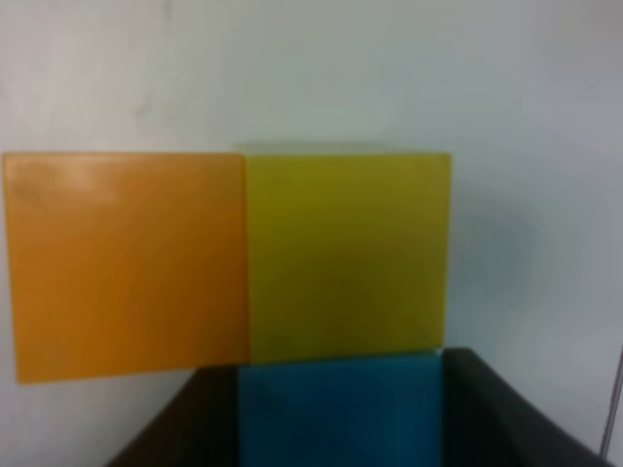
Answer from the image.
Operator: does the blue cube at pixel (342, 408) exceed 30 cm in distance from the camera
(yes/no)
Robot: No.
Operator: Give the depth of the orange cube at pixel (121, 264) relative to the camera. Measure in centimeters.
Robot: About 10.6 cm.
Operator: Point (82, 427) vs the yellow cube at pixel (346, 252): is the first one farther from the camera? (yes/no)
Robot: No.
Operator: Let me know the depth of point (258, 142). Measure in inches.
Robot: Approximately 5.6 in.
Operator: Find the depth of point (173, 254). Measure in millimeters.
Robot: It's 107 mm away.
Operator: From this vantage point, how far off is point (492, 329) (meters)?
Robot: Its depth is about 0.162 m.
